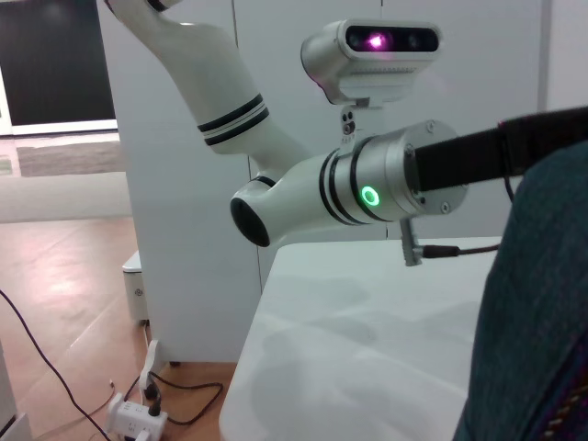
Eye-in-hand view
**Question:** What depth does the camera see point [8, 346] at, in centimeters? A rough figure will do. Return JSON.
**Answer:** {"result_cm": 238}

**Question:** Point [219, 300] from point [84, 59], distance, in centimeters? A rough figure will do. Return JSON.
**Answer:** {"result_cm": 305}

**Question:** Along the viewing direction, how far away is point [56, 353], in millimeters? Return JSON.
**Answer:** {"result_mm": 2325}

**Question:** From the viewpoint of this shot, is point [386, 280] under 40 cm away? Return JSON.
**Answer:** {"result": false}

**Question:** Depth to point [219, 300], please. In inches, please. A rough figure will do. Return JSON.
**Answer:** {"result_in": 73}

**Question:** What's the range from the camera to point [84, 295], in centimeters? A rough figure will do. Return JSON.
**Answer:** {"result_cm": 288}

